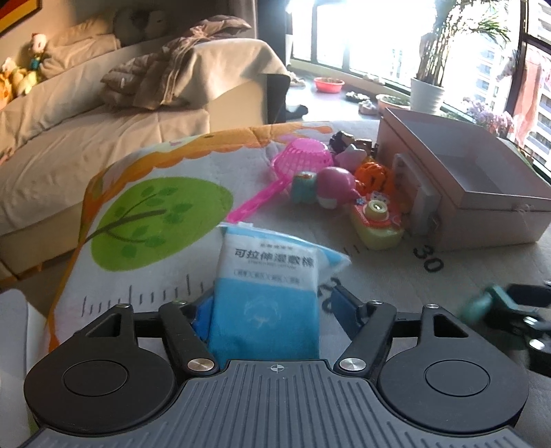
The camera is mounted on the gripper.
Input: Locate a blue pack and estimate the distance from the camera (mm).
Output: (269, 276), 133 mm
